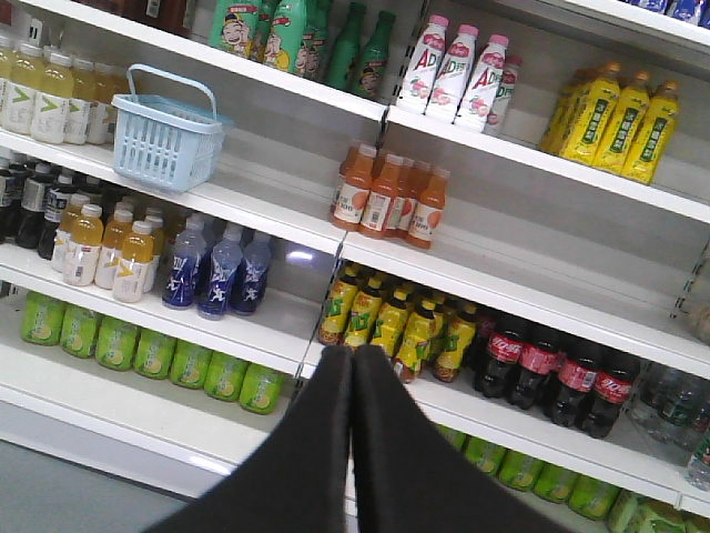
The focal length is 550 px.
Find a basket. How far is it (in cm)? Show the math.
Position in the image: (169, 141)
Edge pixels: (117, 115), (220, 150)
Span in pixels = √((220 - 117)² + (150 - 115)²) = 109 px
Real span ≈ 23.2 cm
Depth = focal length · real span / span in pixels = 550 · 23.2 / 109 = 117.1 cm
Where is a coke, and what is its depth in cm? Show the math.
Position in the image: (506, 343)
Edge pixels: (487, 351), (516, 362)
Span in pixels = √((516 - 487)² + (362 - 351)²) = 31 px
Real span ≈ 7.1 cm
Depth = focal length · real span / span in pixels = 550 · 7.1 / 31 = 126.0 cm
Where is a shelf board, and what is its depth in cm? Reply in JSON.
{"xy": [272, 338], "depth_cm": 129.8}
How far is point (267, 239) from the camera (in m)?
1.355
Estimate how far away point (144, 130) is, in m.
1.068
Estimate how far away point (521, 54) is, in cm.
133.7
